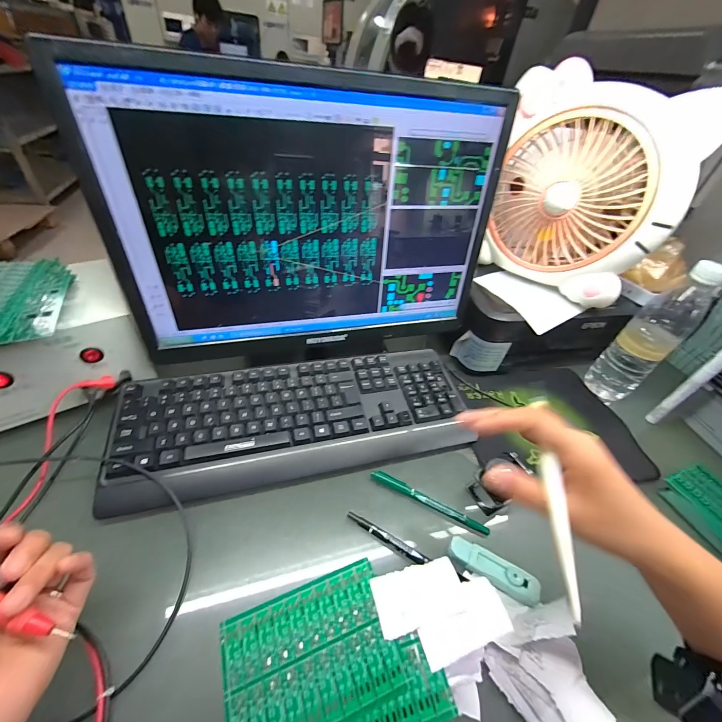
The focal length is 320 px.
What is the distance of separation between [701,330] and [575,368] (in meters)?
0.232

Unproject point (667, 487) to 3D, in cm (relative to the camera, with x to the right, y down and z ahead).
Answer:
(38.9, 16.1, 40.5)

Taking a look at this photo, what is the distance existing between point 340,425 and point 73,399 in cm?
32.1

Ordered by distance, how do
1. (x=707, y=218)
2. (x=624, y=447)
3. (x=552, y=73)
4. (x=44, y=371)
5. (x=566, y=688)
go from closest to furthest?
(x=566, y=688) < (x=44, y=371) < (x=552, y=73) < (x=624, y=447) < (x=707, y=218)

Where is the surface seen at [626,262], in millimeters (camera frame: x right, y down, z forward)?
(358, -133, 430)

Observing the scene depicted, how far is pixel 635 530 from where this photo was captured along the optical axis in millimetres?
207

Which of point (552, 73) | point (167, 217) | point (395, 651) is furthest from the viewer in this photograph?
point (552, 73)

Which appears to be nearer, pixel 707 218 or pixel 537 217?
pixel 537 217

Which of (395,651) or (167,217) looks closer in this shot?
(395,651)

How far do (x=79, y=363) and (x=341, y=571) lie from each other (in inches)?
14.67

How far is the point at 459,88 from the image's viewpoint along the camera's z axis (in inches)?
13.19

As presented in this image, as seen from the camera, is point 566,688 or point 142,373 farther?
point 142,373

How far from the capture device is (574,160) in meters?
0.496

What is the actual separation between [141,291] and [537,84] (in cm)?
54.3

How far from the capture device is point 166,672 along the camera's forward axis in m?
0.249

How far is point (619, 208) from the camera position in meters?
0.409

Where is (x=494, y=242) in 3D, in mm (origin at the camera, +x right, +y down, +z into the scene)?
(214, -189, 511)

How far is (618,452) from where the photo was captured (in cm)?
44.1

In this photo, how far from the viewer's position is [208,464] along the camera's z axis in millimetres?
346

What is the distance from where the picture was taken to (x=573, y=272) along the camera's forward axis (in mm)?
469

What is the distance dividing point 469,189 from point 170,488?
1.566ft

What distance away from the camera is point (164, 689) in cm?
24.3

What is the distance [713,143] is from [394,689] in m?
0.596
